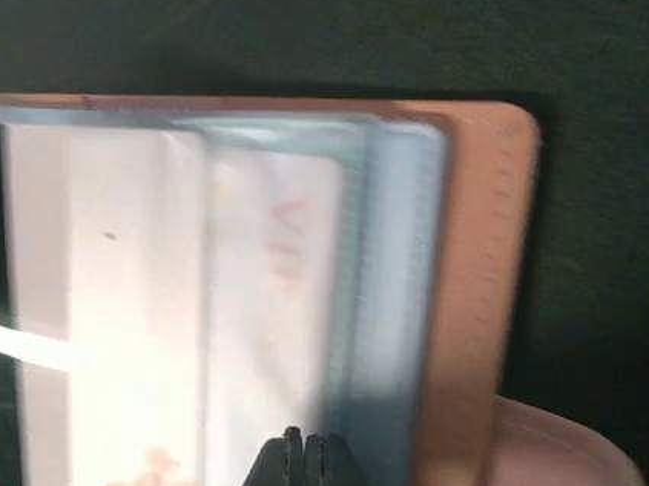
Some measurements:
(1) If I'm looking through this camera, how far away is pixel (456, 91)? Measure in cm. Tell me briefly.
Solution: Seen from the camera, pixel (456, 91) lies at a depth of 9.2cm.
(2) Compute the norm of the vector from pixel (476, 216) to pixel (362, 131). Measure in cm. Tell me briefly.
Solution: Measured point to point, pixel (476, 216) and pixel (362, 131) are 2.1cm apart.
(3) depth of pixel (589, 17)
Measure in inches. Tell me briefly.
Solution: Pixel (589, 17) appears at a camera distance of 3.2in.
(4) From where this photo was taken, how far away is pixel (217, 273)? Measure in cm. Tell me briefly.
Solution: Pixel (217, 273) sits 10.3cm from the camera.
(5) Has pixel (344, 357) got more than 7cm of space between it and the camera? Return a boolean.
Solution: True
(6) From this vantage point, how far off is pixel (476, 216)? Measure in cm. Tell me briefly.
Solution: In camera coordinates, pixel (476, 216) has a depth of 8.6cm.
